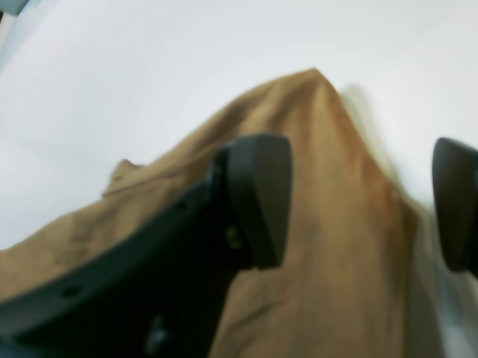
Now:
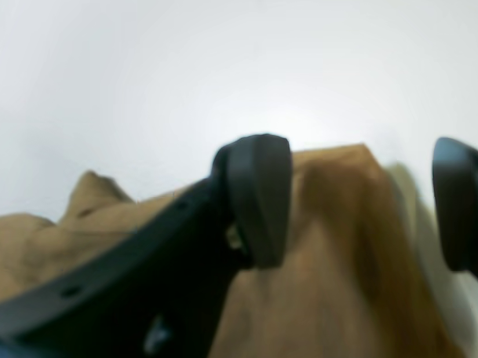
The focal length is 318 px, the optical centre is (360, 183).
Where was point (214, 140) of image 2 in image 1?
[205, 113]
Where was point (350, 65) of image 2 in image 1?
[295, 23]
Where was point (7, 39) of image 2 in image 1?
[50, 92]
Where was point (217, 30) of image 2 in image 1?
[198, 33]
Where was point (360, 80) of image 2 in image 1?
[303, 31]
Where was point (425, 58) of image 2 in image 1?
out of view
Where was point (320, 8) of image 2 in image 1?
out of view
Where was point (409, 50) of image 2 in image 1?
out of view
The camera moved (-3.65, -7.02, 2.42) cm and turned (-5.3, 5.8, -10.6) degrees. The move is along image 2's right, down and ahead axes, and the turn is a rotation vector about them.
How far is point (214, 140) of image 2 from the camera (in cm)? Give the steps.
In image 1: (205, 113)
Lens distortion: small
Corrected for the turn = (205, 113) rotated by (5.3, -5.8, 10.6) degrees = (178, 43)
Parallax in y = 43 - 140 = -97 px
Pixels from centre = 43 - 183 = -140 px
Depth = (focal length * move down - pixels from centre * move ahead) / parallax = (318 * (-7.02) - (-140) * 2.42) / (-97) = (-2232.36 - (-338.8)) / (-97) = -1893.56 / (-97) = 19.5 cm
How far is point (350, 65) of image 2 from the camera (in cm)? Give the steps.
In image 1: (295, 23)
Lens distortion: small
Corrected for the turn = (295, 23) rotated by (5.3, -5.8, 10.6) degrees = (292, -33)
Parallax in y = -33 - 65 = -98 px
Pixels from centre = -33 - 183 = -216 px
Depth = (focal length * move down - pixels from centre * move ahead) / parallax = (318 * (-7.02) - (-216) * 2.42) / (-98) = (-2232.36 - (-522.72)) / (-98) = -1709.64 / (-98) = 17.4 cm
